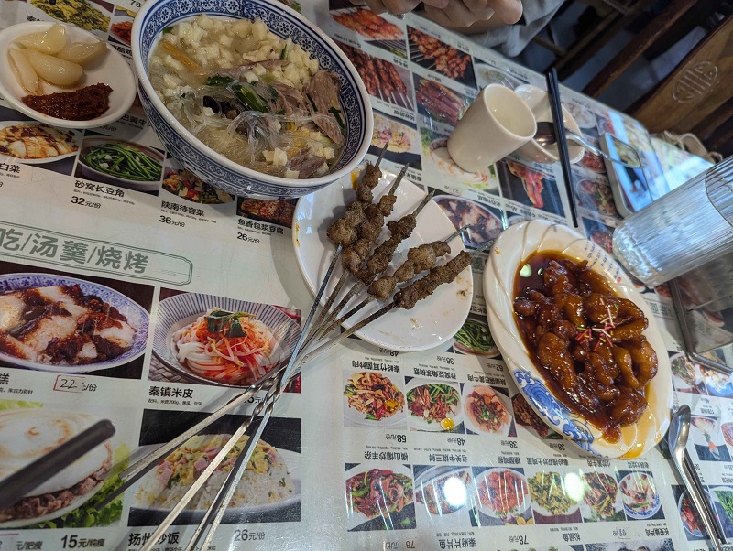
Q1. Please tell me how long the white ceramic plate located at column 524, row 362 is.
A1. 9.6 inches

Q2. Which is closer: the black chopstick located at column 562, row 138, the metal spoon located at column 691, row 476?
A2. The metal spoon

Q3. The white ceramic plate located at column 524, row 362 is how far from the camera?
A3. 19.4 inches

